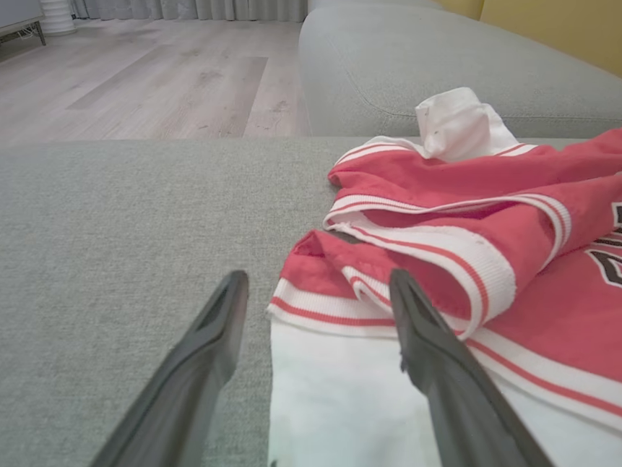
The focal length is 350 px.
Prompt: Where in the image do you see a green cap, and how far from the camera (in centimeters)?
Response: I don't see any green cap in this image.

